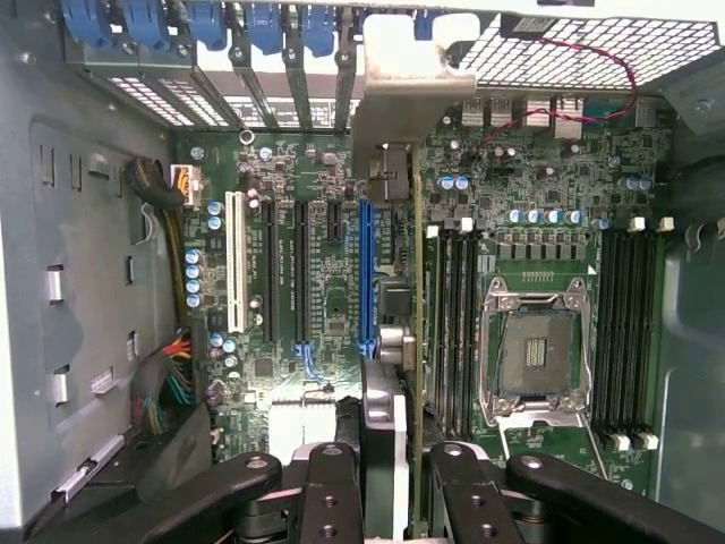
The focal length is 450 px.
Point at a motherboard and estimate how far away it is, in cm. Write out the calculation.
Location: (537, 218)
Endpoints: (188, 293), (657, 301)
Size in the image = √((657 − 188)² + (301 − 293)²) = 469 px
Actual size ≈ 31.1 cm
Distance from the camera = focal length × actual size ÷ size in the image = 450 × 31.1 ÷ 469 = 29.8 cm
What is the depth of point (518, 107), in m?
0.27
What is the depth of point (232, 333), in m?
0.28
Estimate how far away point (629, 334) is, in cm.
30.1
